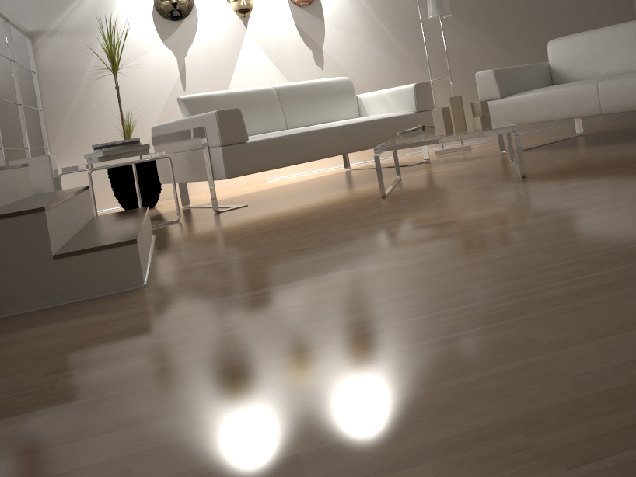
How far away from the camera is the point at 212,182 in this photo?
3927 millimetres

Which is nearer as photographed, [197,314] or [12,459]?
[12,459]

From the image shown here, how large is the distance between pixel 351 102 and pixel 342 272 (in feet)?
11.1

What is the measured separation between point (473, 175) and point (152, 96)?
2989 mm

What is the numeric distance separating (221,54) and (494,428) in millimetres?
5062

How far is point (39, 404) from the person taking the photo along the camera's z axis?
1.32 metres

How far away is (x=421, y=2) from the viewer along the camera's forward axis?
585 cm

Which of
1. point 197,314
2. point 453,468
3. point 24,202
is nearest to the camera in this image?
point 453,468

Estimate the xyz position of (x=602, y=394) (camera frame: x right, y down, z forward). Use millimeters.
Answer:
(378, 204, 949)

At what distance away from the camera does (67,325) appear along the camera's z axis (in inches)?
74.2

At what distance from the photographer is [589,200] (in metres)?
2.33

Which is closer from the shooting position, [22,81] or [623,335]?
[623,335]

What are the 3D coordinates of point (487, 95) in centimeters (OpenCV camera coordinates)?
(114, -95, 448)

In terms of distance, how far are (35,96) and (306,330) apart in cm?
461

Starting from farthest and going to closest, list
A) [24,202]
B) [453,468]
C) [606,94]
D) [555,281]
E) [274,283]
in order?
1. [606,94]
2. [24,202]
3. [274,283]
4. [555,281]
5. [453,468]

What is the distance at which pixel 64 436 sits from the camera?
115cm

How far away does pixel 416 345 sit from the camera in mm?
1258

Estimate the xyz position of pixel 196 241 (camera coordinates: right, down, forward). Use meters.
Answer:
(-0.52, 0.01, 2.99)

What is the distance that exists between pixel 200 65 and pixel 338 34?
1225 mm

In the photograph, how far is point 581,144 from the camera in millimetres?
4310

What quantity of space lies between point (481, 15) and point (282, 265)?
466 centimetres

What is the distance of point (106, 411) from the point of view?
4.00 ft

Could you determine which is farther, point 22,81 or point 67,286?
point 22,81
